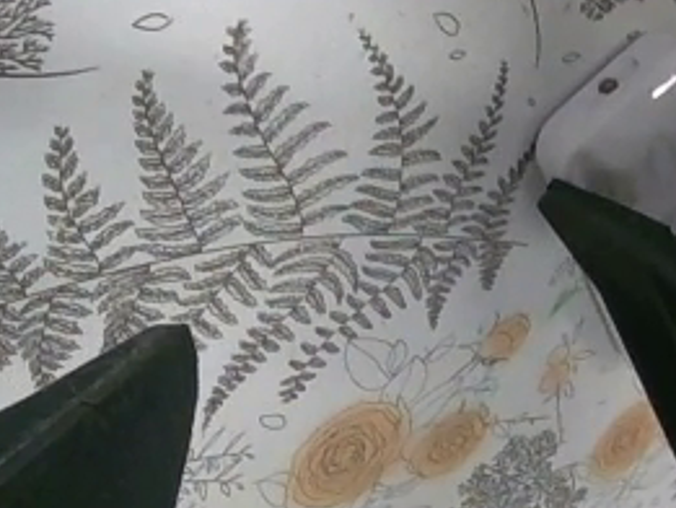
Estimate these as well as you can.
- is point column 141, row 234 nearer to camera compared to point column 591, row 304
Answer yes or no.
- Yes.
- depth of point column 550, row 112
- Approximately 10 inches.
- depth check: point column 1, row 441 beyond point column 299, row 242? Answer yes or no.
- No.
